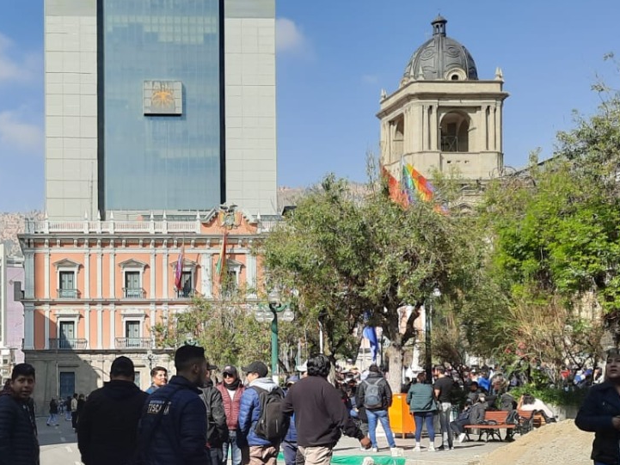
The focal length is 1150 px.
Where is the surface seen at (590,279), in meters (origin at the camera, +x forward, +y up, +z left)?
(29.04, -1.18, -6.95)

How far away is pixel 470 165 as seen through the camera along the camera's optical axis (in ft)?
256

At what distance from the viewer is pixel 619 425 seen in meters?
9.48

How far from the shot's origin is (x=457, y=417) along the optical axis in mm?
26853

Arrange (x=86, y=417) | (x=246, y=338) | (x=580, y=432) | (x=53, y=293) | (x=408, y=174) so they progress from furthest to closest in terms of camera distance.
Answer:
(x=53, y=293), (x=246, y=338), (x=408, y=174), (x=580, y=432), (x=86, y=417)

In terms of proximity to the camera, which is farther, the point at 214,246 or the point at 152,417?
the point at 214,246

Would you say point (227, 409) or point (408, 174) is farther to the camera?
point (408, 174)

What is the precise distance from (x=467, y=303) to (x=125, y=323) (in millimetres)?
43405

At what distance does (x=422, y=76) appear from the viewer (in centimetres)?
8073

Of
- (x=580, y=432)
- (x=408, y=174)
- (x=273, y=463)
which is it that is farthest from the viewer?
(x=408, y=174)

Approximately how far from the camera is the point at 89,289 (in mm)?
73031

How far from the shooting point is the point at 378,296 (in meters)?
29.9

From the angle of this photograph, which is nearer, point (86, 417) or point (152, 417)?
point (152, 417)

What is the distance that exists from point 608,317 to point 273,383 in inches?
691

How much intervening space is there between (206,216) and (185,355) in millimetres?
70317

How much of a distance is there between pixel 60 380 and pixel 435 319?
33.0 metres

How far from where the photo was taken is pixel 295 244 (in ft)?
102

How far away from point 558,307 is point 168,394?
2260 cm

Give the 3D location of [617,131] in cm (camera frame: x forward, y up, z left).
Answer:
(2605, 225, -682)

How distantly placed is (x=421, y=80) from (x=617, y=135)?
53.2 metres

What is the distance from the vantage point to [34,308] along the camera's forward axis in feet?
237

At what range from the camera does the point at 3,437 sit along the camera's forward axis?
9.44 m

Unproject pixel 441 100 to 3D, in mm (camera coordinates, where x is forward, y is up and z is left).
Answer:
(79082, 9005, -8924)
